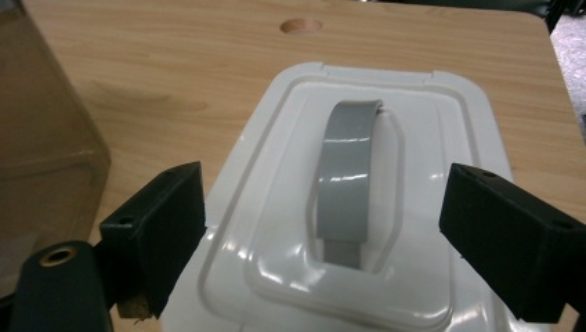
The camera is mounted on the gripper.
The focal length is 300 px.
If I drew a straight line from the grey handle at pixel [348, 180] to pixel [438, 129], how long would it be in centimetres? Roughly is fine. Answer in a sentence. The distance of the grey handle at pixel [348, 180] from pixel [438, 129] is about 11 cm.
Seen from the camera, which is farther off, pixel [422, 75] or the grey handle at pixel [348, 180]? Answer in a sentence. Of the pair pixel [422, 75] and the grey handle at pixel [348, 180], the one farther out is pixel [422, 75].
Estimate the real-world distance between pixel [422, 75] and pixel [460, 206]. I need it in centimetres. Roughly is fine. Tell me briefly. The distance of pixel [422, 75] from pixel [460, 206] is about 21 cm.
Depth reading at pixel [80, 28] in centimetres? Roughly is fine. Tell me briefly. Along the camera's viewing axis, pixel [80, 28] is 39 cm out.
Work out how far pixel [91, 233] is from pixel [80, 28]. I need it in centimetres. Roughly is fine. Tell me briefly. The Euclidean distance from pixel [91, 233] to pixel [80, 28] measures 34 cm.
Estimate the distance between the camera and pixel [91, 233]. I need it in centimetres. Roughly is fine. Tell me briefly. Measured from the camera, pixel [91, 233] is 18 cm away.
what depth is pixel [308, 82] at
I need it in centimetres. Roughly is fine. Tell me briefly. Looking through the camera, pixel [308, 82] is about 27 cm away.
Which is more close to camera, pixel [216, 86] or pixel [438, 129]? Answer in a sentence. Looking at pixel [216, 86] and pixel [438, 129], the camera sits closer to pixel [438, 129].
